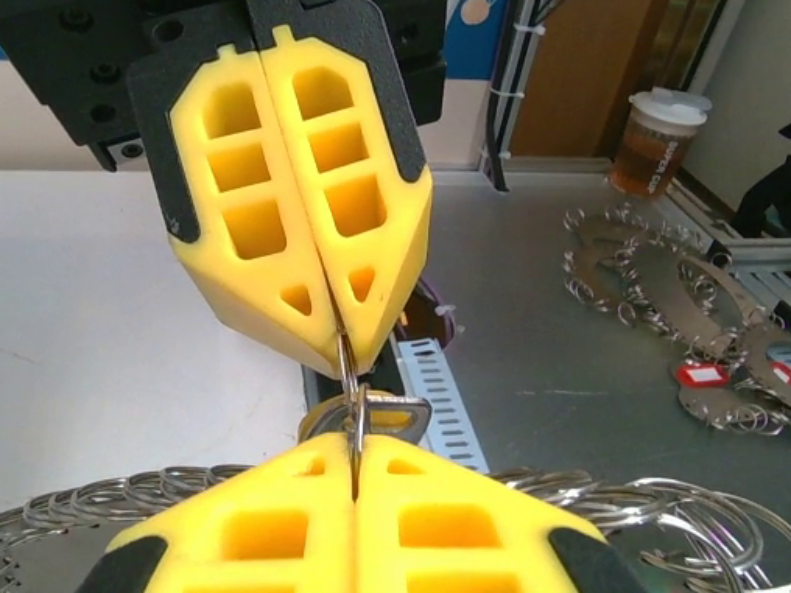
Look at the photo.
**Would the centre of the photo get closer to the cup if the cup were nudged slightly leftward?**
yes

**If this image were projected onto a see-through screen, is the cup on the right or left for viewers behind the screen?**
left

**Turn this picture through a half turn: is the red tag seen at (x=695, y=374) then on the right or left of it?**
left

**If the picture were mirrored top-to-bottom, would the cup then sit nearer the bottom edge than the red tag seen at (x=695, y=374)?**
yes

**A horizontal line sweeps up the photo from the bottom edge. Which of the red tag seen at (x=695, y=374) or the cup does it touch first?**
the red tag

